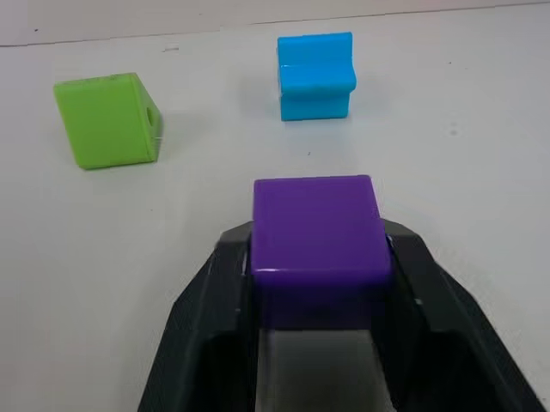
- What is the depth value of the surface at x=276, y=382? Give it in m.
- 0.08 m
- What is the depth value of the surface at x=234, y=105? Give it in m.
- 0.16 m
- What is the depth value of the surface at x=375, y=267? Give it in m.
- 0.07 m
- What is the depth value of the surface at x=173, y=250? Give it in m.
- 0.11 m
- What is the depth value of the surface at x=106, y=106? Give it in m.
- 0.12 m
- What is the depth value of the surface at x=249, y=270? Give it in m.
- 0.07 m
